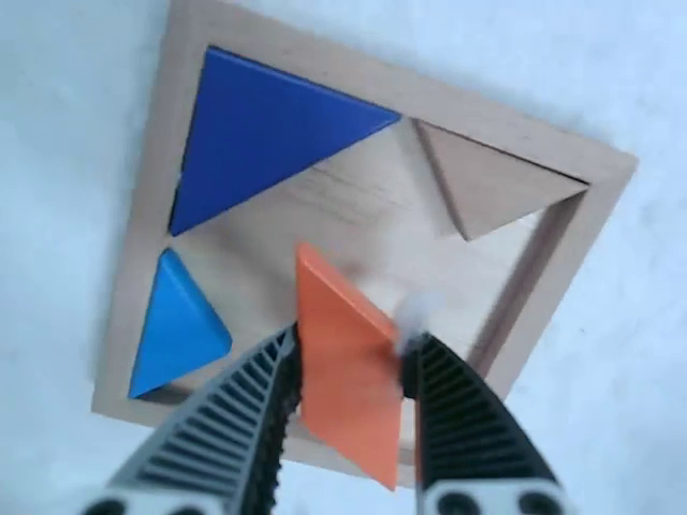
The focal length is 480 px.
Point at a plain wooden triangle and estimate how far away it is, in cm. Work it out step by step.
Pixel: (483, 182)
Opposite edges: (467, 239), (500, 152)
Size in pixels = sqrt((500 - 467)^2 + (239 - 152)^2) = 93 px
Real size: about 2.5 cm
Distance = focal length * real size / size in pixels = 480 * 2.5 / 93 = 12.9 cm
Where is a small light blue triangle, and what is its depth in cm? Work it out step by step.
Pixel: (177, 327)
Opposite edges: (145, 322), (231, 342)
Size in pixels = sqrt((231 - 145)^2 + (342 - 322)^2) = 88 px
Real size: about 2.5 cm
Distance = focal length * real size / size in pixels = 480 * 2.5 / 88 = 13.6 cm
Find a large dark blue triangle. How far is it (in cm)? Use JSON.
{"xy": [269, 122], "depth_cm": 12.0}
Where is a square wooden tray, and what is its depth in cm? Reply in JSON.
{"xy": [601, 205], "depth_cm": 13.3}
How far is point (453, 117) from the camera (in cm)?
12.3
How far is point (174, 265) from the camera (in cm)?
13.4
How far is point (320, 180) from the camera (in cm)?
13.2
